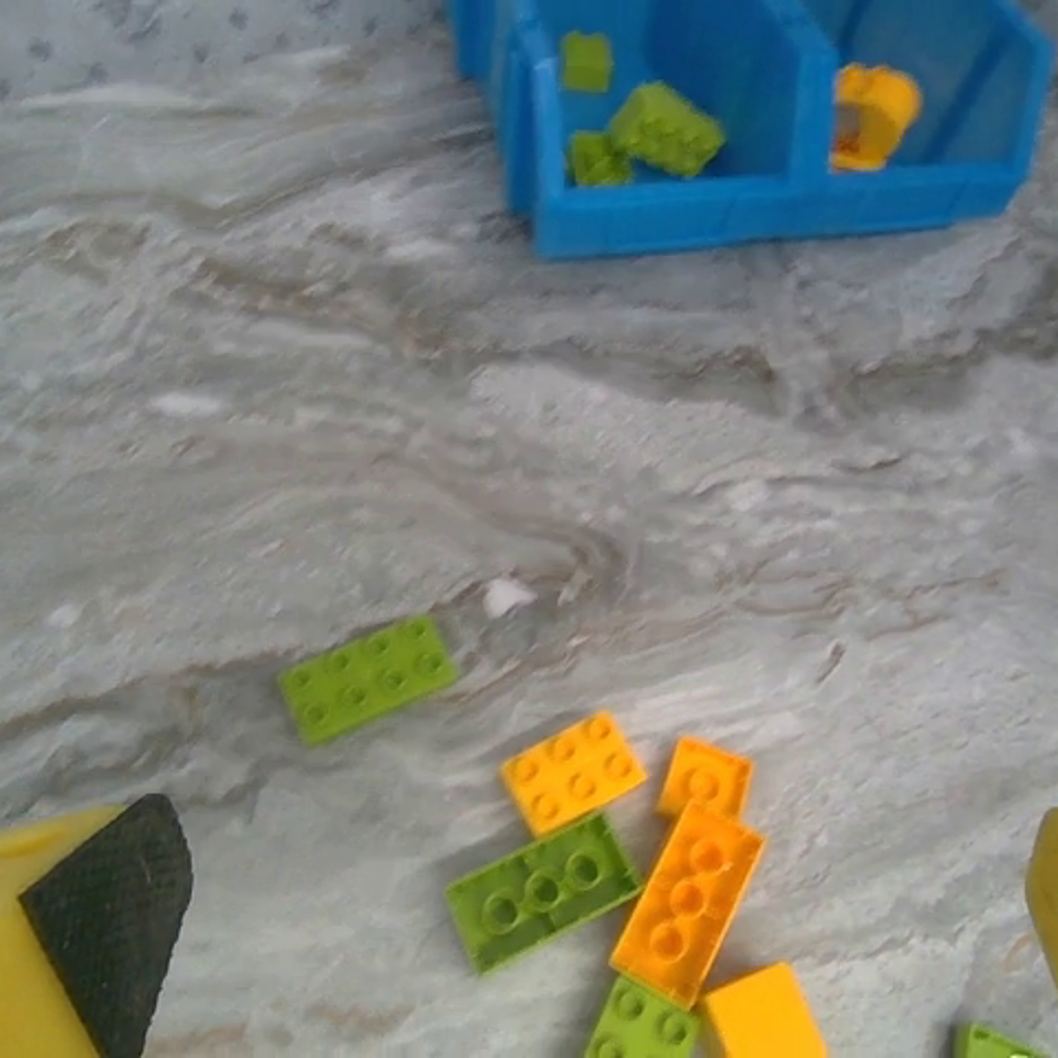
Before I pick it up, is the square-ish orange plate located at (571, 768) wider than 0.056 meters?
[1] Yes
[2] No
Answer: [2]
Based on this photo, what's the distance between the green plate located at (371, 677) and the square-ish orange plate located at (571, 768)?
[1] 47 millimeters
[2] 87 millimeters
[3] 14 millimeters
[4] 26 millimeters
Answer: [2]
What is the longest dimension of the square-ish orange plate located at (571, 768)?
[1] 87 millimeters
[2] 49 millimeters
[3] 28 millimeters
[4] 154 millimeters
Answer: [2]
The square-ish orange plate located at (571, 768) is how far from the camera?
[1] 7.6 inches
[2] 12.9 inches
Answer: [2]
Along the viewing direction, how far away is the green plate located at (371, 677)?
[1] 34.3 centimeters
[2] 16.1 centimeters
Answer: [1]
